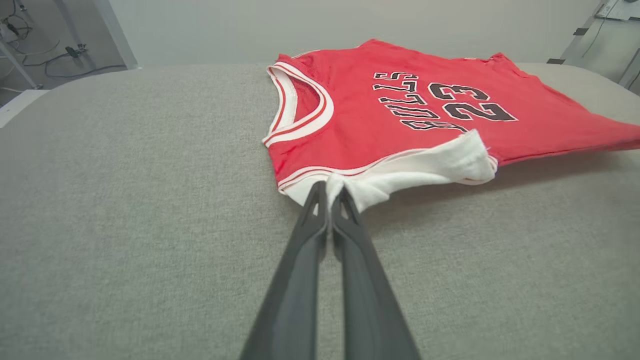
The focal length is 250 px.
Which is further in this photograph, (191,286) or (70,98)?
(70,98)

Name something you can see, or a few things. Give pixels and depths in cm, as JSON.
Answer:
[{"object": "grey table", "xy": [125, 200], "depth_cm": 20.1}]

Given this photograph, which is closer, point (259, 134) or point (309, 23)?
point (259, 134)

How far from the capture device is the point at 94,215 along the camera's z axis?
0.191 meters

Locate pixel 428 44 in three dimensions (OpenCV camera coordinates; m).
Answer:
(0.284, -0.330, 0.630)

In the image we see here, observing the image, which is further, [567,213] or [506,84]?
[506,84]

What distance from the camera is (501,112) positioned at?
305 mm

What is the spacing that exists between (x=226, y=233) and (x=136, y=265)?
0.064m

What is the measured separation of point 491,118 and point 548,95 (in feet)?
0.535

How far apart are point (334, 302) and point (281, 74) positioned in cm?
29.8

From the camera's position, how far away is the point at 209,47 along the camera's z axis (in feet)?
1.888

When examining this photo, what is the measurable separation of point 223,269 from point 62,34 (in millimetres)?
1816

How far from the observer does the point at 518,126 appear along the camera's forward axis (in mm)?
283

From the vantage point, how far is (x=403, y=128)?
26.6cm

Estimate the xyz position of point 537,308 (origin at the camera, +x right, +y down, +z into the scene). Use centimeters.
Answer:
(16.1, 10.2, 17.1)

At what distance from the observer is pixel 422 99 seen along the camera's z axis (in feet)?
1.035

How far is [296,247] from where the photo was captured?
0.236ft

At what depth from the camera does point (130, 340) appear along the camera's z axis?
14.3 cm
